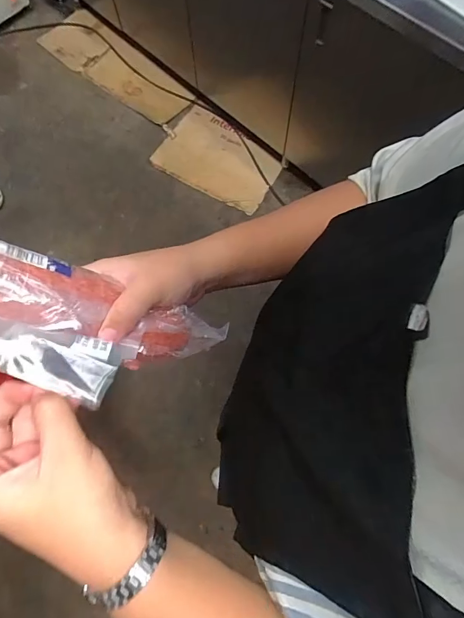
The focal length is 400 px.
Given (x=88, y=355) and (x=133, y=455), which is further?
(x=133, y=455)

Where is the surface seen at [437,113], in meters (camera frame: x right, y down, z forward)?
(0.687, -0.656, 1.321)

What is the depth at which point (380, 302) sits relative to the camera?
0.837 feet

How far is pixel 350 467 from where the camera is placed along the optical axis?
0.729 feet

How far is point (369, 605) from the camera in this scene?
198mm

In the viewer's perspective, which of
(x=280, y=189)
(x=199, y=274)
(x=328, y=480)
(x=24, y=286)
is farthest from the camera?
(x=280, y=189)

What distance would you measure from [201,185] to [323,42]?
73.8cm

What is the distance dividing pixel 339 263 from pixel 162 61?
187.1 centimetres

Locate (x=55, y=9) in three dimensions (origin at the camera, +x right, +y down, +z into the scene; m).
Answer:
(-0.871, -1.485, 1.927)

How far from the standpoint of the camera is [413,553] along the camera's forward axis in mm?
183

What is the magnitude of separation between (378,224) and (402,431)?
157 mm

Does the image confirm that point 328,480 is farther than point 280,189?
No

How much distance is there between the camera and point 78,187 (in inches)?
67.81

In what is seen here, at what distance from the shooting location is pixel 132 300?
0.29 meters

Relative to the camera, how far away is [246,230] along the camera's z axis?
1.247 ft

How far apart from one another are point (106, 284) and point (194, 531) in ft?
3.88

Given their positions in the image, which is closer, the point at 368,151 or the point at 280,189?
the point at 368,151

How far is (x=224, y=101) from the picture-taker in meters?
1.52

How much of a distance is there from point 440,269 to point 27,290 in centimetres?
25.6

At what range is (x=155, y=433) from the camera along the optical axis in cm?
134.0

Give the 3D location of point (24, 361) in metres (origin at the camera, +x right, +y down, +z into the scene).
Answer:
(-0.121, 0.030, 0.237)

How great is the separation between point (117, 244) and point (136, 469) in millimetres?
827

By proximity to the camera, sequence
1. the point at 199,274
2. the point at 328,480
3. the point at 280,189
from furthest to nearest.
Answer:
1. the point at 280,189
2. the point at 199,274
3. the point at 328,480
